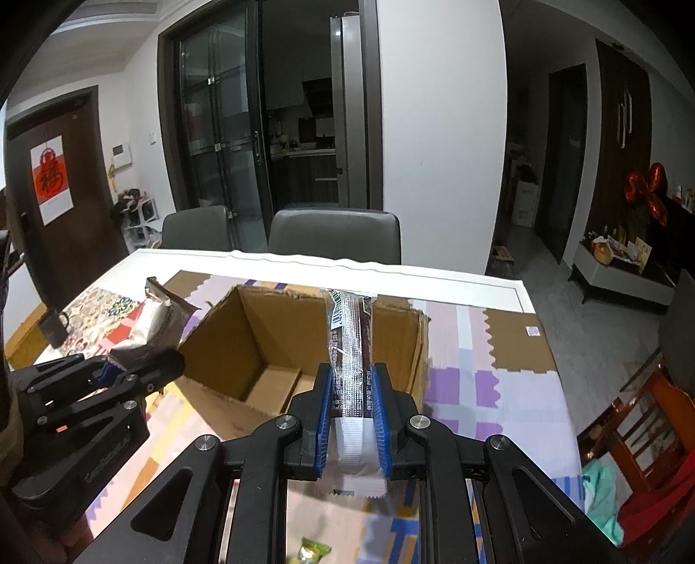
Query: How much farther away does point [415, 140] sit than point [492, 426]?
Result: Point [415, 140] is farther by 77.3 centimeters.
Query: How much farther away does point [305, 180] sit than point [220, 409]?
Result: Point [305, 180] is farther by 302.3 centimeters.
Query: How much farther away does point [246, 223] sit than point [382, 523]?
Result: Point [246, 223] is farther by 153.4 centimeters.
